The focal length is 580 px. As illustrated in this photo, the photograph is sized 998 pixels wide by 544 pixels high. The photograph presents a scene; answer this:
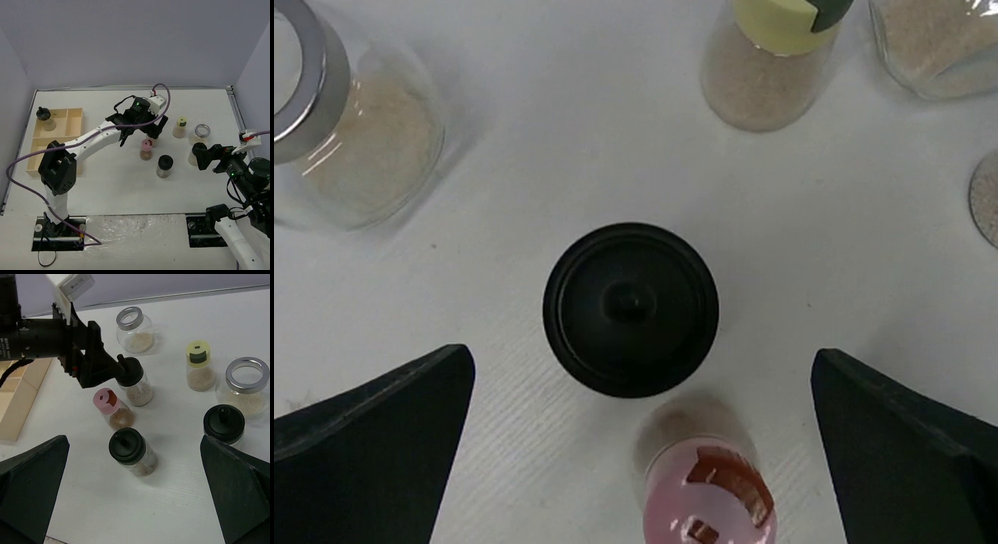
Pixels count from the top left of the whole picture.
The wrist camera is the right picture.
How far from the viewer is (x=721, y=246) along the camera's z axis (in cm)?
30.7

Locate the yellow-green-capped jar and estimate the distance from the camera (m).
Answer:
[786,6], 0.214 m

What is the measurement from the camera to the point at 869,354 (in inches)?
11.73

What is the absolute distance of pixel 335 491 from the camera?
0.303 feet

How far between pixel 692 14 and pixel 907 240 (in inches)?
6.79

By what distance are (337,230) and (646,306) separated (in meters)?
0.18

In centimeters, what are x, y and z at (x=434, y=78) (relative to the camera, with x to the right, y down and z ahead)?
(-11.0, -10.6, 32.3)

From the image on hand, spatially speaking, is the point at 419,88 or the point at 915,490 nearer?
the point at 915,490

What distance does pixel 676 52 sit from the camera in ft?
1.05

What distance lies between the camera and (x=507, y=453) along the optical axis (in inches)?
11.70

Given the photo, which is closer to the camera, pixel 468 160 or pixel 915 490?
pixel 915 490

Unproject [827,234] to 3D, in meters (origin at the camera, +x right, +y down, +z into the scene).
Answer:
(0.103, -0.020, 0.306)

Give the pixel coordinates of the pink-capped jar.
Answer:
[709, 520]

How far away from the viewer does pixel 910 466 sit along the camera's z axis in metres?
0.09

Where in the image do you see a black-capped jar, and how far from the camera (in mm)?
(631, 309), 191 mm

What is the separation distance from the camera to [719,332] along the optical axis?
30.1 centimetres

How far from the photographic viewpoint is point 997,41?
0.815 ft

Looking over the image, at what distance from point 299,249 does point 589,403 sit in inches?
6.93

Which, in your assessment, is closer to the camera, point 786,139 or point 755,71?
point 755,71

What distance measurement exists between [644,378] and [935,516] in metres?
0.12
